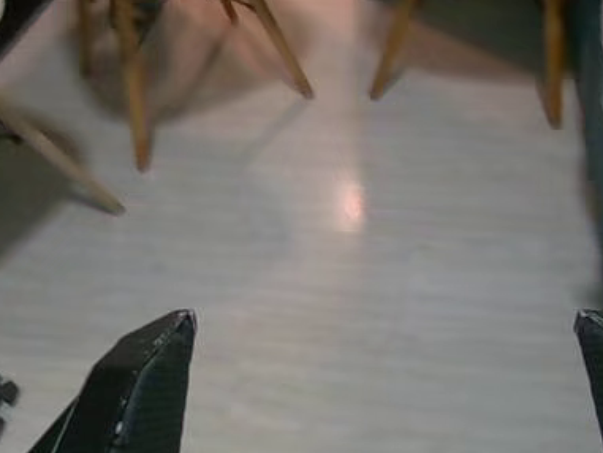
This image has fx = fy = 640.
Measured from the camera, pixel (114,11) is 1033 millimeters away.
Between pixel (114,11) and pixel (356,273), the distance is 561 millimeters.
The distance between the lens and pixel (317,357) is 915 millimeters.
Looking at pixel (339,246) and pixel (410,377), the camera sits closer to pixel (410,377).
The estimated depth of pixel (451,401) from the camera is 853 millimeters.
Seen from the camera, pixel (537,300) lies at a depth of 929 millimeters.
